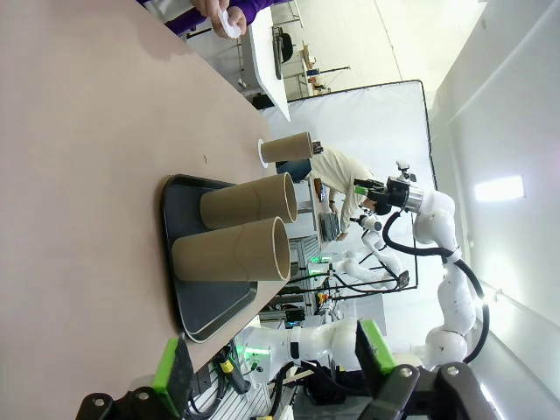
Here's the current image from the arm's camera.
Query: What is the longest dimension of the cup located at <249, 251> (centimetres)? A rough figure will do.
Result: 17
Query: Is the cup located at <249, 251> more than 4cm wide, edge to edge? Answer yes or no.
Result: yes
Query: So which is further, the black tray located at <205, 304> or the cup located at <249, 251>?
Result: black tray
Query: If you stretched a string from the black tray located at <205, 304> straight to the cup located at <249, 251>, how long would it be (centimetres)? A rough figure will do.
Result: 18
